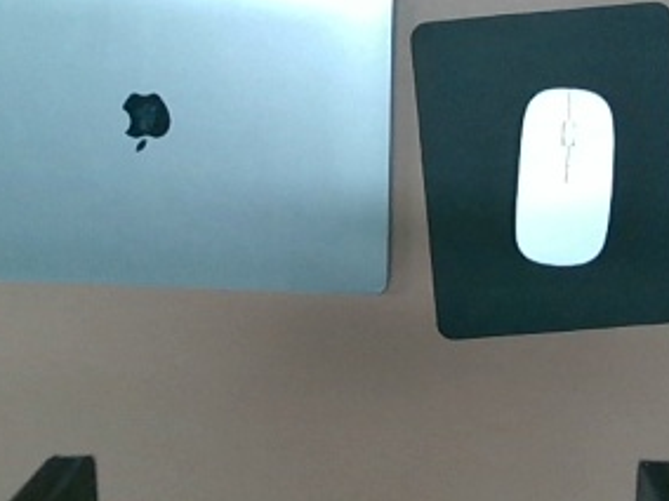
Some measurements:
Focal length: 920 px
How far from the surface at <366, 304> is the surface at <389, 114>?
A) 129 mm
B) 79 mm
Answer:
A)
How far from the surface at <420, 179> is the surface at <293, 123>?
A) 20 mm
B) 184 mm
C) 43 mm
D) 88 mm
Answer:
D)
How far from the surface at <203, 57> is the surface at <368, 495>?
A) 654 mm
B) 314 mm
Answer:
B)
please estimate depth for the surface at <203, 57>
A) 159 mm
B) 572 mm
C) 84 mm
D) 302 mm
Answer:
B)
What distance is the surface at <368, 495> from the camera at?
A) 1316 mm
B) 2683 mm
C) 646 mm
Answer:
C)
